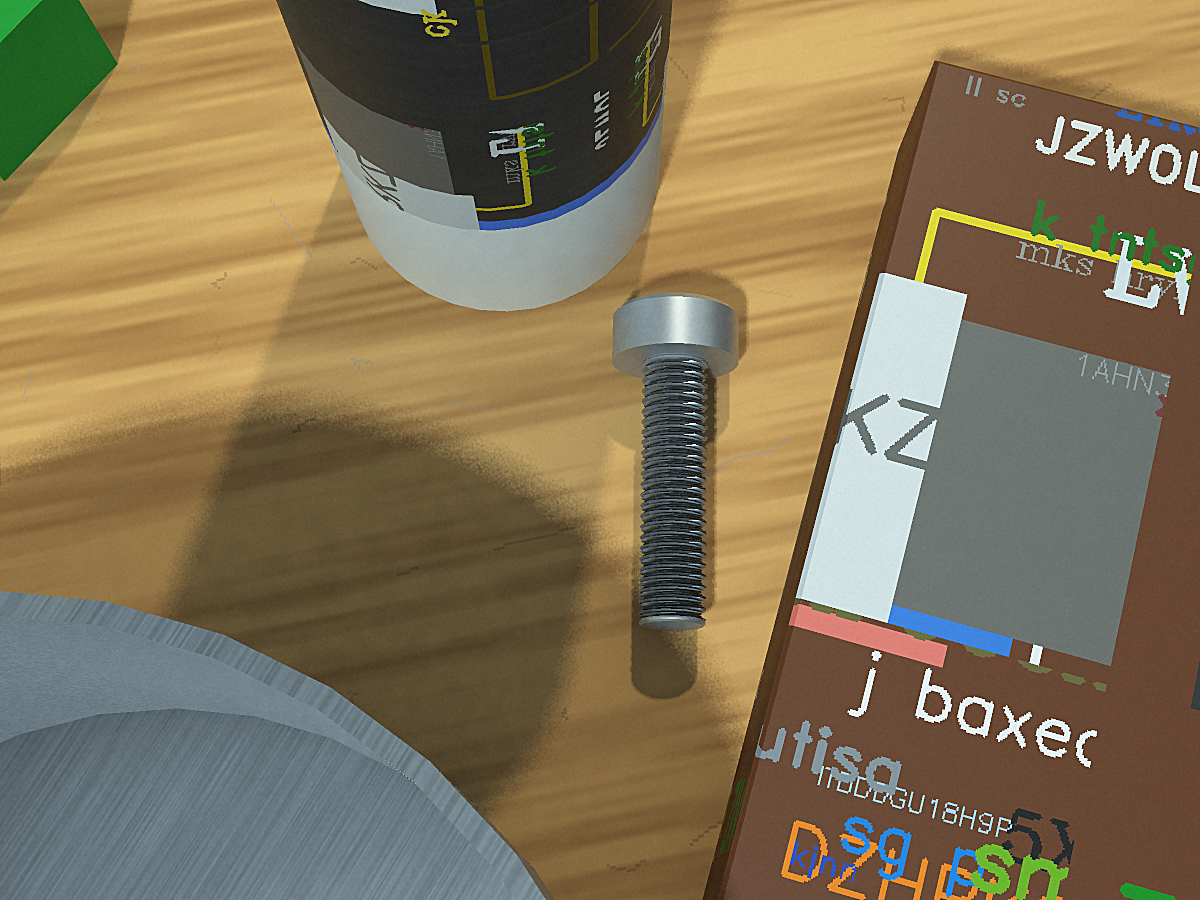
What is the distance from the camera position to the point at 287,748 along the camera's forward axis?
0.920ft

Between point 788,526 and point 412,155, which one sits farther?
point 788,526

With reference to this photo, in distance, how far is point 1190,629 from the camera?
0.823 feet

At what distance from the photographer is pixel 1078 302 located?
265 millimetres

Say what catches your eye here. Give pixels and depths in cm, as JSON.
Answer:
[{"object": "bolt", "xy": [673, 392], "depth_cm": 28.4}]

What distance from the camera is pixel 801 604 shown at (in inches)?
9.93

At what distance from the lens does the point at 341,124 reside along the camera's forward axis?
248 millimetres

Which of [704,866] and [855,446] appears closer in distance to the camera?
[855,446]

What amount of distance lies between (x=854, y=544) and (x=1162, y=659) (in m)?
0.051

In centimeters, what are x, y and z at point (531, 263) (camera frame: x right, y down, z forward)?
(-1.2, -3.3, 28.3)

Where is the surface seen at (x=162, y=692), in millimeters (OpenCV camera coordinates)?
(-71, 39, 260)

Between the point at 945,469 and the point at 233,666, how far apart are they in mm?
121

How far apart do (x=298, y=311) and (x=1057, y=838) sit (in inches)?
6.48

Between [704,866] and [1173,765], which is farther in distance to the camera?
[704,866]

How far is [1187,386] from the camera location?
10.27 inches

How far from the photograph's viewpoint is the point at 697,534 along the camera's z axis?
280 mm

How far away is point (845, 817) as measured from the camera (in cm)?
24.4

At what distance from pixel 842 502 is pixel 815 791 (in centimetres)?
4.6
